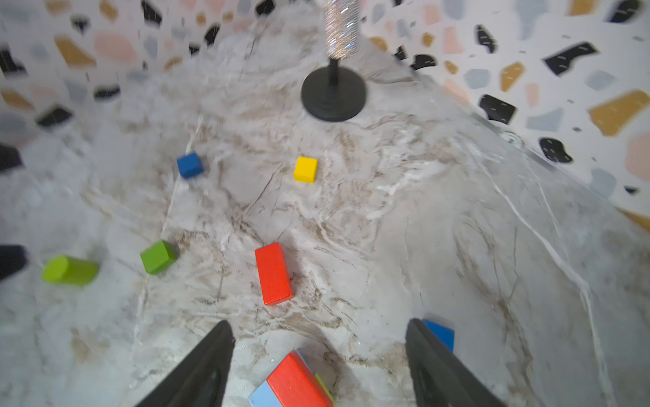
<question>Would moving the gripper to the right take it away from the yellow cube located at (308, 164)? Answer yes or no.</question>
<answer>Yes.</answer>
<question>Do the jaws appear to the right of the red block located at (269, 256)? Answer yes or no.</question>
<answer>Yes.</answer>
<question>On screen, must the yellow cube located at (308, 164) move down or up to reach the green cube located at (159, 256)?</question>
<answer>Down.</answer>
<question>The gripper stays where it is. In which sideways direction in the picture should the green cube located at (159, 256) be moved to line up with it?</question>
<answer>Right.</answer>
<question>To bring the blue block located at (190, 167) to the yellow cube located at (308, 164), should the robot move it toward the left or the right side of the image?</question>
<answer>Right.</answer>
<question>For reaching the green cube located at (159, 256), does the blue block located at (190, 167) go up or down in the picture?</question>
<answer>Down.</answer>
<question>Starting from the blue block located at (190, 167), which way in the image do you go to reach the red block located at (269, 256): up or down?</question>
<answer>Down.</answer>
